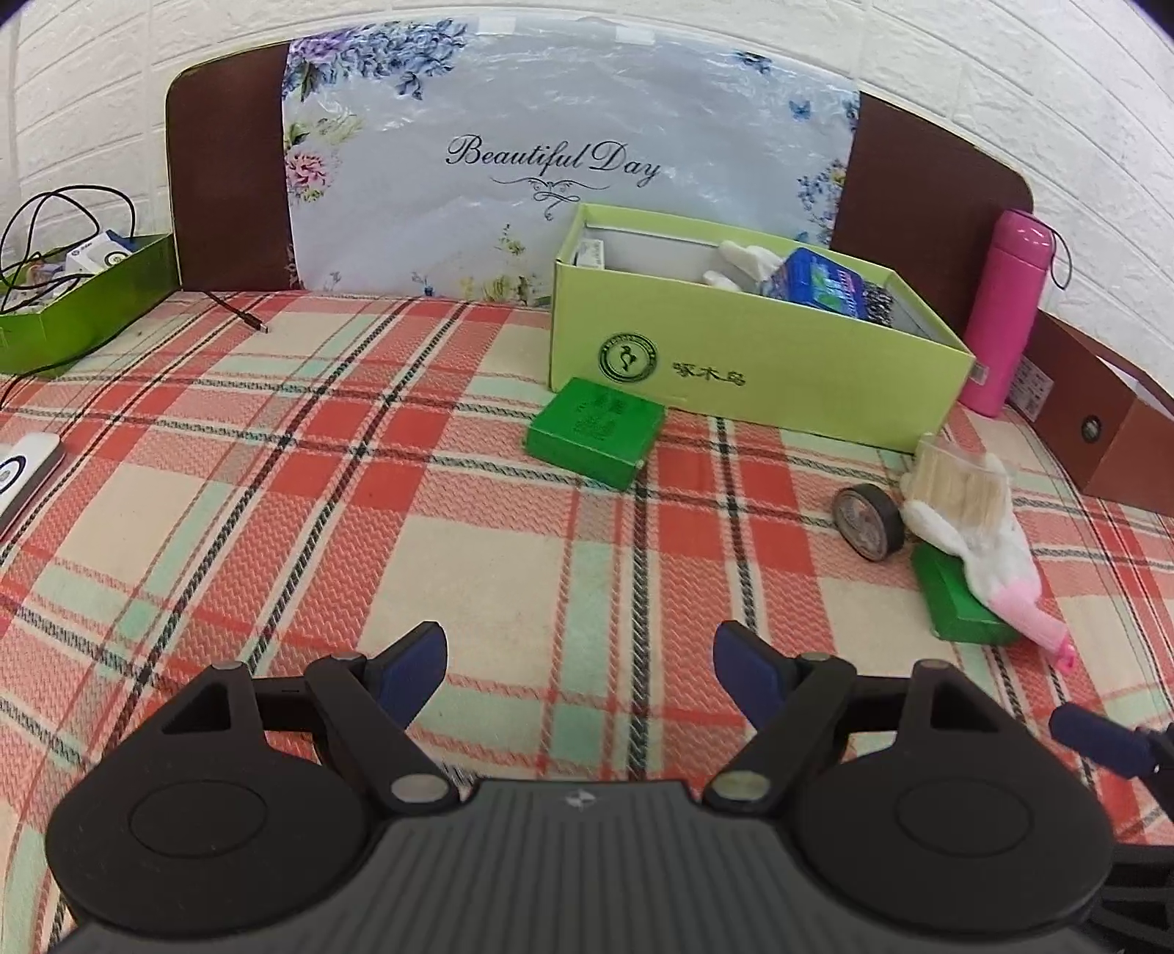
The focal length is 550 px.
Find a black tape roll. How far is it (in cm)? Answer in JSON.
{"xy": [866, 521], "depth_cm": 26.4}
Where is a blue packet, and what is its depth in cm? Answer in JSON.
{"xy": [819, 282], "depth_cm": 29.0}
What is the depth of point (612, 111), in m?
0.347
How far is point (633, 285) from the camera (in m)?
0.287
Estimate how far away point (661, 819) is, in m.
0.055
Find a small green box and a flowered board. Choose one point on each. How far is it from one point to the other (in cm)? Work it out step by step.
Small green box: at (596, 430), depth ≈ 28.6 cm
Flowered board: at (558, 163), depth ≈ 38.0 cm
Difference across the image ≈ 23.5 cm
Depth difference = 38.0 − 28.6 = 9.4 cm
Straight-line distance = √(difference across the image² + depth difference²) = √(23.5² + 9.4²) = 25.3 cm
